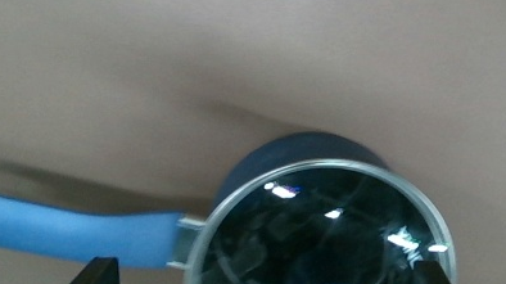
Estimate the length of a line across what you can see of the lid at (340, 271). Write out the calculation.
True span ~ 18.0 cm
Endpoints: (186, 271), (453, 271)
Span in pixels = 453 - 186 = 267 px
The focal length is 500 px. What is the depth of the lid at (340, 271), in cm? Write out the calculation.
Distance from the camera = focal length * true span / span in pixels = 500 * 18.0 / 267 = 33.7 cm
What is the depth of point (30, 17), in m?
0.358
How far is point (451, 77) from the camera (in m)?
0.395
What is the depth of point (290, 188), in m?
0.316
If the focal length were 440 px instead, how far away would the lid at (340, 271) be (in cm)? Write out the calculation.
Distance from the camera = focal length * true span / span in pixels = 440 * 18.0 / 267 = 29.7 cm
